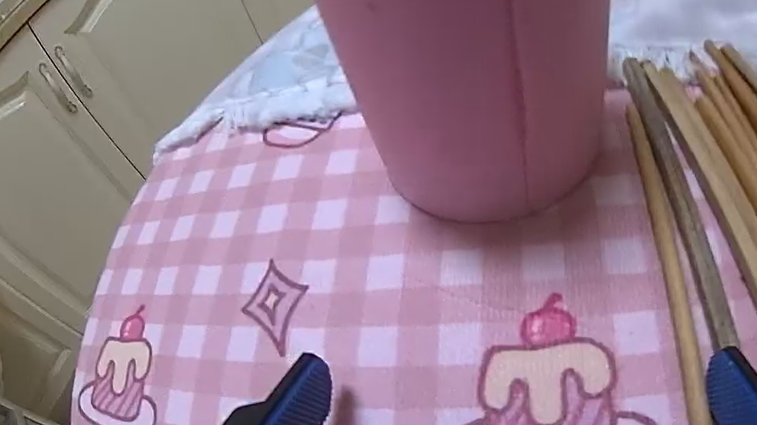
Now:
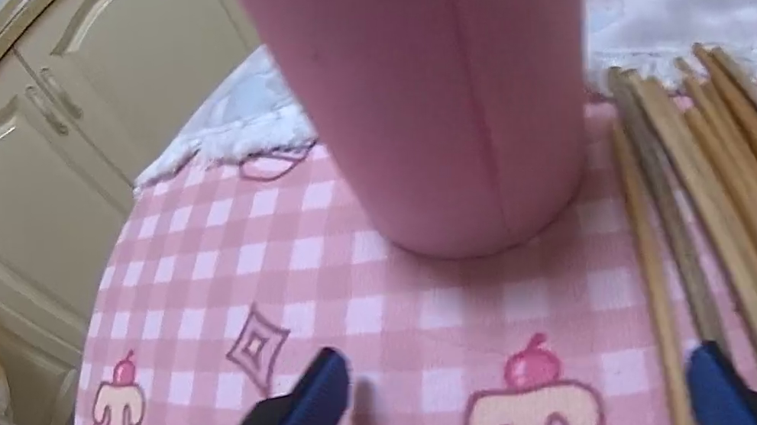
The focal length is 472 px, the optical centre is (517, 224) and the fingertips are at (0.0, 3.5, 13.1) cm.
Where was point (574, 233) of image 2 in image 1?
[590, 204]
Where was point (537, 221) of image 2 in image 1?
[556, 191]
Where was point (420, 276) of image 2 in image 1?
[442, 238]
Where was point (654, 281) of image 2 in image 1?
[667, 250]
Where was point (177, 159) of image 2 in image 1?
[200, 126]
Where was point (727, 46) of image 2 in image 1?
[737, 45]
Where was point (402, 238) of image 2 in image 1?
[426, 202]
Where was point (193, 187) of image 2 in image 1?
[215, 152]
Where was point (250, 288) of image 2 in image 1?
[270, 246]
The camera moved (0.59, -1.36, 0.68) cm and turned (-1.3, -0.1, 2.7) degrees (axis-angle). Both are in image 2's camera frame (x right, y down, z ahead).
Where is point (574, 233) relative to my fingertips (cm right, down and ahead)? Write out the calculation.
Match in image 1: (590, 204)
Lens distortion: small
Corrected for the turn = (590, 204) rotated by (1.3, 0.1, -2.7) degrees = (590, 190)
Shift in y = 190 - 233 = -43 px
Pixels from centre = 190 - 224 = -34 px
Depth = (focal length * move down - pixels from centre * move ahead) / shift = (472 * (-1.36) - (-34) * 0.68) / (-43) = (-641.92 - (-23.12)) / (-43) = -618.8 / (-43) = 14.4 cm
Right of the camera = (x - centre x) * depth / focal length = (574 - 517) * 14.4 / 472 = 1.7 cm
Down from the camera = (y - centre y) * depth / focal length = (233 - 224) * 14.4 / 472 = 0.3 cm
From the fingertips = (right, down, depth) - fingertips = (1.7, 0.3, 14.4) - (0.0, 3.5, 13.1) = (1.7, -3.2, 1.3) cm
Would closing now pinch that exact spot? no
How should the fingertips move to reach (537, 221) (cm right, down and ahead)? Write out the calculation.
Match in image 1: (556, 191)
Lens distortion: small
Corrected for the turn = (556, 191) rotated by (1.3, 0.1, -2.7) degrees = (555, 178)
Shift in y = 178 - 221 = -43 px
Pixels from centre = 178 - 224 = -46 px
Depth = (focal length * move down - pixels from centre * move ahead) / shift = (472 * (-1.36) - (-46) * 0.68) / (-43) = (-641.92 - (-31.28)) / (-43) = -610.64 / (-43) = 14.2 cm
Right of the camera = (x - centre x) * depth / focal length = (537 - 517) * 14.2 / 472 = 0.6 cm
Down from the camera = (y - centre y) * depth / focal length = (221 - 224) * 14.2 / 472 = -0.1 cm
From the fingertips = (right, down, depth) - fingertips = (0.6, -0.1, 14.2) - (0.0, 3.5, 13.1) = (0.6, -3.6, 1.1) cm
Would closing now pinch that exact spot? no
